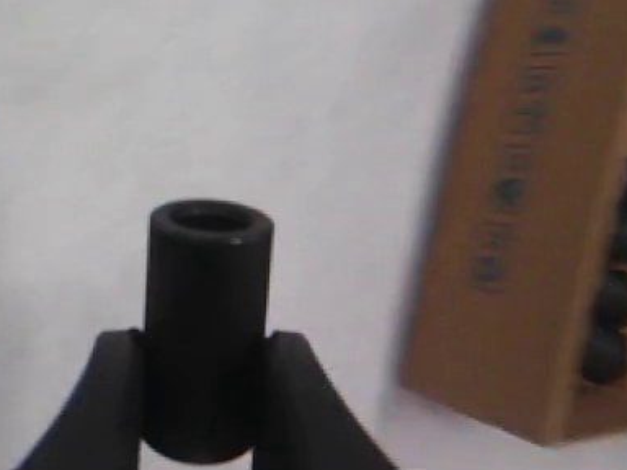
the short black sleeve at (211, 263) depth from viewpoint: 10.4 cm
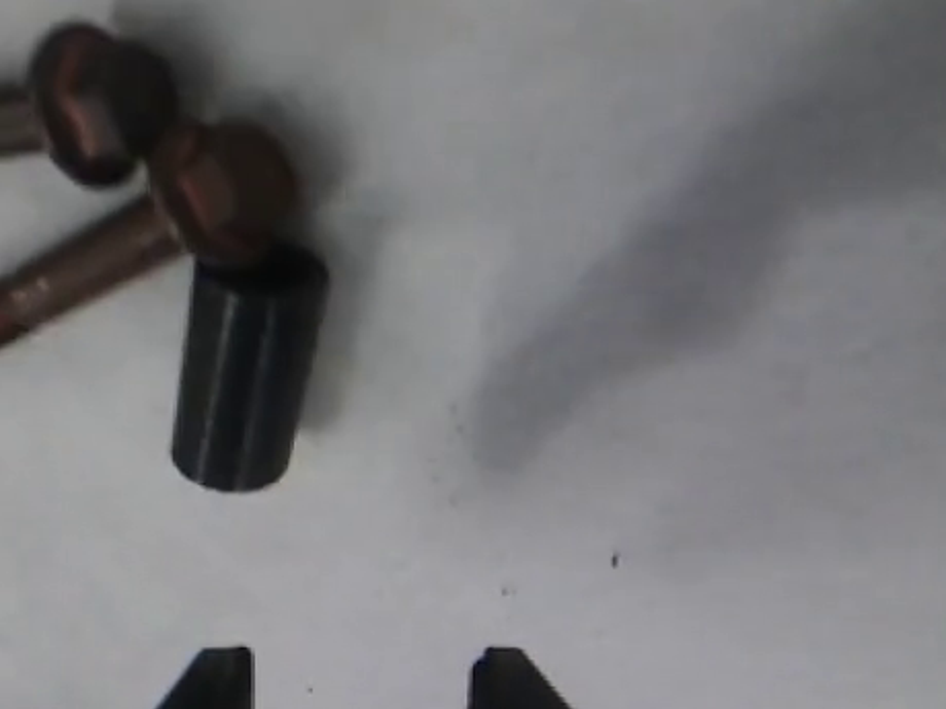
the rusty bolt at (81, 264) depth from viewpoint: 13.5 cm
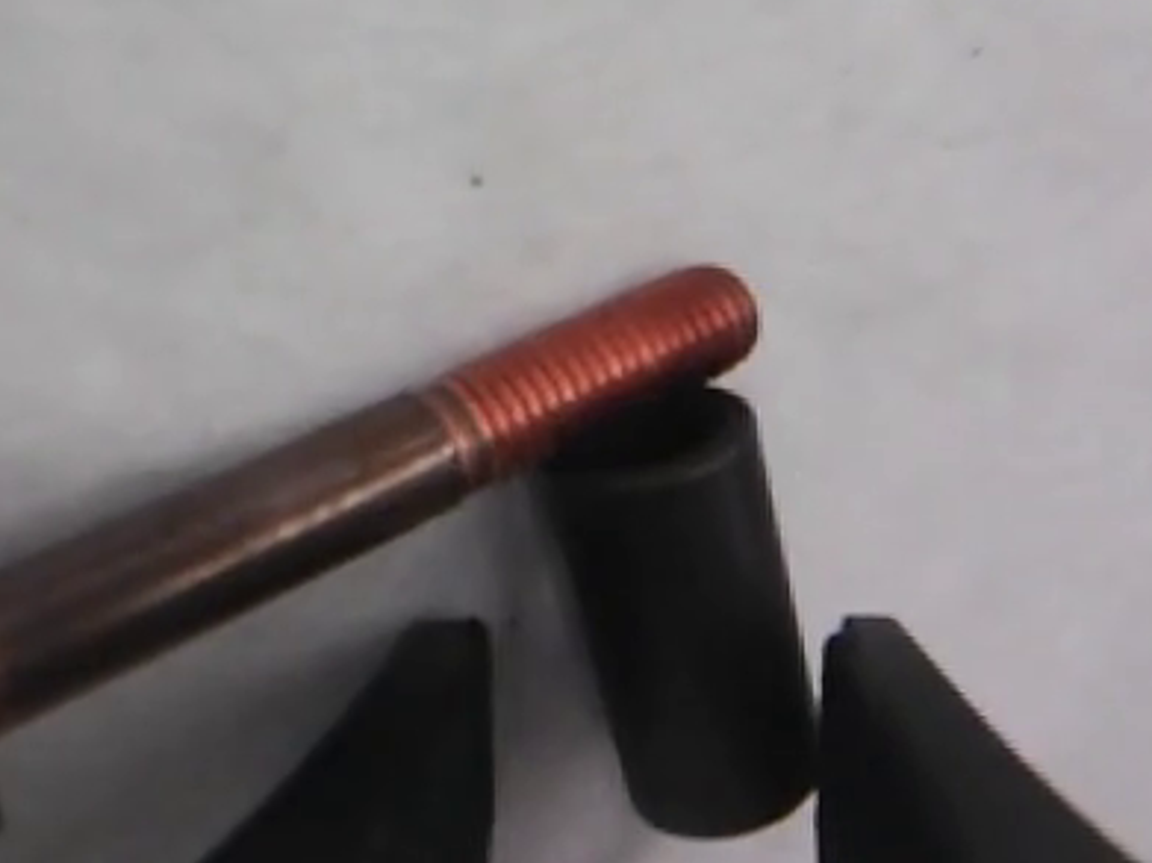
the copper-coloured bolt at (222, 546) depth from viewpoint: 10.1 cm
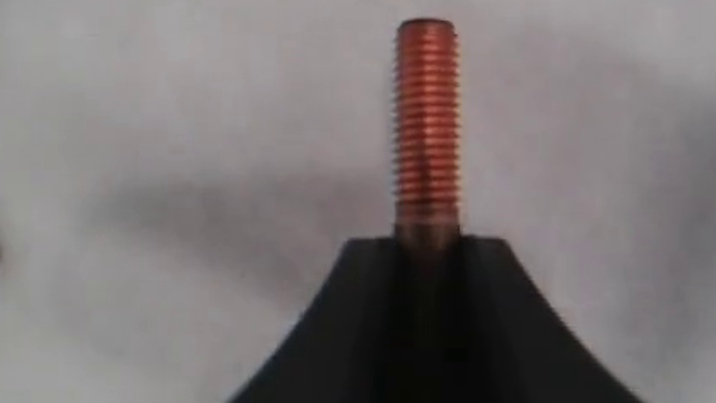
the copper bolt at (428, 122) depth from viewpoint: 11.0 cm
